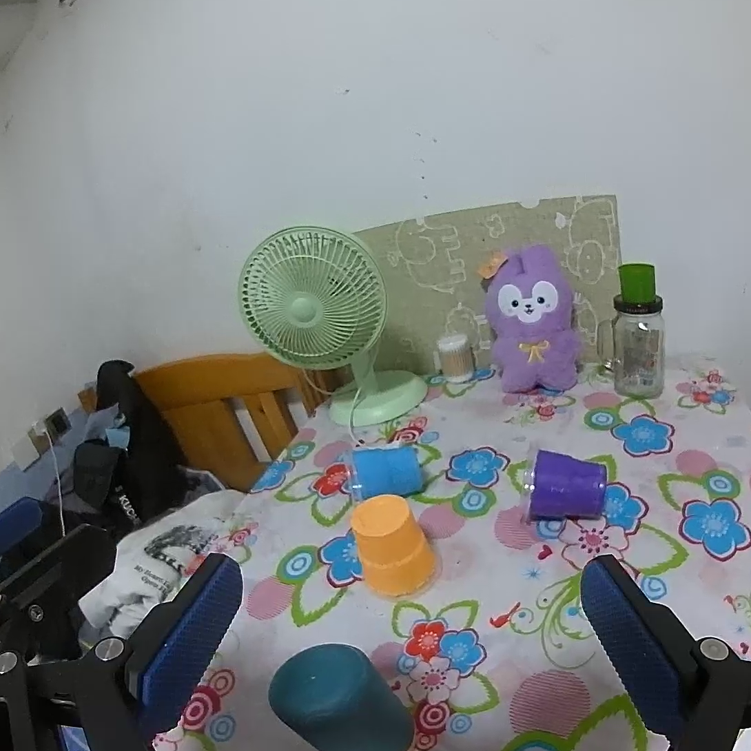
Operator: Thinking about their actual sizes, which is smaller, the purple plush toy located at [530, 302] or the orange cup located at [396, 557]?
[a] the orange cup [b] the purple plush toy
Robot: a
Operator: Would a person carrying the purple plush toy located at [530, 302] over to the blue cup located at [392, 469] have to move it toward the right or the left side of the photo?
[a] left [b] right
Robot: a
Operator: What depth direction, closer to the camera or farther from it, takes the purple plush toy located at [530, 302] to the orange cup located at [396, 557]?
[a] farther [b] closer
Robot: b
